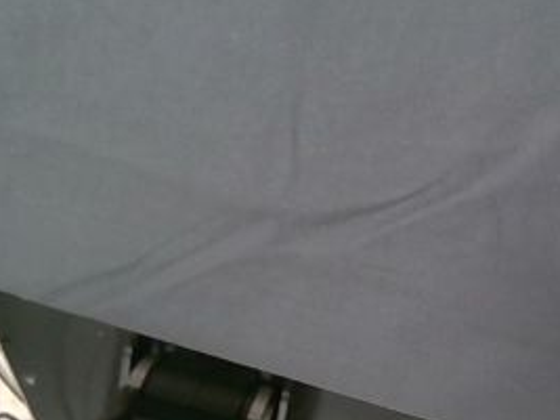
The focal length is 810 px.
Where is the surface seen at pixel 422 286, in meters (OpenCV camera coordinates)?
(0.054, 0.029, 0.303)

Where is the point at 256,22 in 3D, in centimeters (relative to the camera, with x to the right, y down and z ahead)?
(-0.6, -6.4, 29.4)

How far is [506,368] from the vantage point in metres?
0.302

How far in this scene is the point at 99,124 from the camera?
1.041ft

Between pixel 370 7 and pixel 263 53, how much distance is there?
41mm

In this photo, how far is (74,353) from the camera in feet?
3.385

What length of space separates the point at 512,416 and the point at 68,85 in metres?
0.209

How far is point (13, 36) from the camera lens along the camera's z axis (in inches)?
12.46

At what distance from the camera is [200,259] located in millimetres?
322

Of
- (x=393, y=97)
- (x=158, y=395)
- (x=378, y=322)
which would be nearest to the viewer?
(x=393, y=97)

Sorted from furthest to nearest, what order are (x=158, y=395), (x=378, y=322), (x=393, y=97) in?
(x=158, y=395), (x=378, y=322), (x=393, y=97)

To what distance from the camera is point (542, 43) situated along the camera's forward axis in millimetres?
270

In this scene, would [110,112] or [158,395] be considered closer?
[110,112]

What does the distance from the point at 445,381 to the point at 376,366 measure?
28mm

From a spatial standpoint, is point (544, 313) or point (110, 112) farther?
point (110, 112)

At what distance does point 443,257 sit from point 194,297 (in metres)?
0.100

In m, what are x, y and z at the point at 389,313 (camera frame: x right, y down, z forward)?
(0.042, 0.040, 0.309)

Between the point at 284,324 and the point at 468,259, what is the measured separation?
0.078m

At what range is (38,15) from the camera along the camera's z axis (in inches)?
12.30

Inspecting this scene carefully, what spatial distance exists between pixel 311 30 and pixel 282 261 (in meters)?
0.085

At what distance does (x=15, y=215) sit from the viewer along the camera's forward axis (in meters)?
0.336

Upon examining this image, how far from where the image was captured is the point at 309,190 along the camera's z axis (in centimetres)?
30.4
